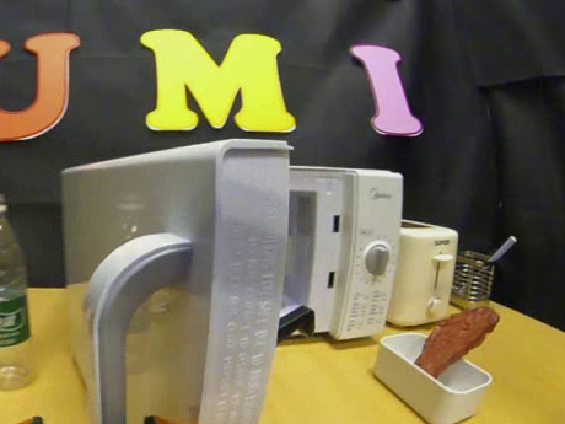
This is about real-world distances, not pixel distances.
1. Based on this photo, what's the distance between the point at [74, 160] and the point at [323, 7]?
0.829 m
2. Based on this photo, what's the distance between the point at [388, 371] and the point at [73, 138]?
0.749 m
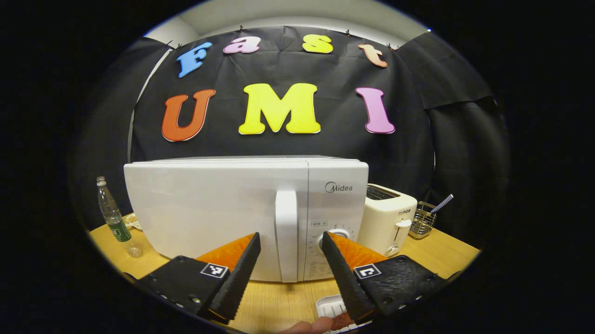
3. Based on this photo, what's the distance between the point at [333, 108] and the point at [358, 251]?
0.647 m
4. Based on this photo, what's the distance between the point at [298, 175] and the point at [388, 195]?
0.231 m
